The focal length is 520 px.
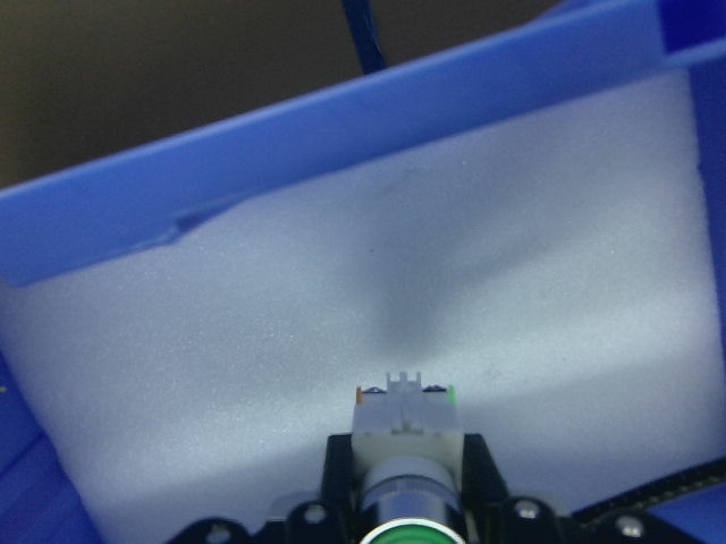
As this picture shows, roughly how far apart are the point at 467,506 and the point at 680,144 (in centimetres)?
16.5

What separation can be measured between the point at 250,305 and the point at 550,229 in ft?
0.43

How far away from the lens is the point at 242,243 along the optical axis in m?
0.22

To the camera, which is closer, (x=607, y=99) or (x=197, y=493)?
(x=607, y=99)

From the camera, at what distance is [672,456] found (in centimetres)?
24.6

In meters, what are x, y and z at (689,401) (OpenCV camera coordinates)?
(0.147, 0.060, 0.239)

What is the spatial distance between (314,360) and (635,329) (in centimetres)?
14.3

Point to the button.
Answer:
(407, 452)

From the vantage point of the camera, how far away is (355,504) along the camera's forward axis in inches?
5.25

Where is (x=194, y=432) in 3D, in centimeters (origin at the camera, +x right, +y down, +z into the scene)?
(-8.1, 7.6, 24.5)

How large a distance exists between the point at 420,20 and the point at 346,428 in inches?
6.97

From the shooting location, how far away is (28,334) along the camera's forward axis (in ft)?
0.77

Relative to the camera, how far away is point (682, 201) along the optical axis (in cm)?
21.5

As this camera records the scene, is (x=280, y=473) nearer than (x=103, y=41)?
No

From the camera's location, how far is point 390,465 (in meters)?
0.14

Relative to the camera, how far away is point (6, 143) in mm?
213

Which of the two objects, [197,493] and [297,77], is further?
[197,493]

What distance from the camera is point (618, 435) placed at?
0.24 metres
